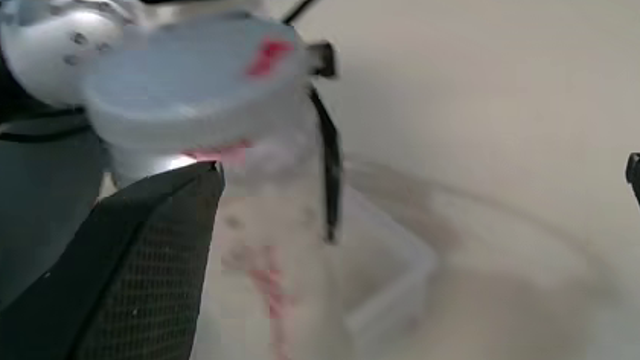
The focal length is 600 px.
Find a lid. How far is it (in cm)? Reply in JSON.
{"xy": [214, 81], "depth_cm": 14.4}
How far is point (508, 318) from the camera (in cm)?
28.5
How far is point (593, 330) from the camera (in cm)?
27.6
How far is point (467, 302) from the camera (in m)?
0.29
